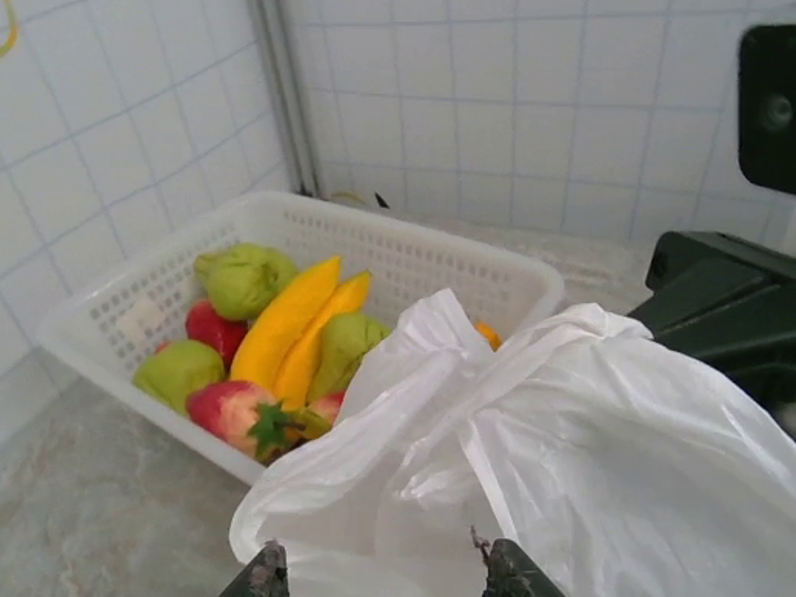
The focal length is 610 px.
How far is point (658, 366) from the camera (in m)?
0.11
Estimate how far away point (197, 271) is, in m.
0.55
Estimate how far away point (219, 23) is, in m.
0.68
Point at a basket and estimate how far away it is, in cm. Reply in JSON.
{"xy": [111, 325], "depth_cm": 51.8}
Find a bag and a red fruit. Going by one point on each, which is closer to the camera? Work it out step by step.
Bag: at (590, 445), depth ~ 11.8 cm
Red fruit: at (237, 411), depth ~ 37.3 cm
Depths: 11.8 < 37.3
Answer: bag
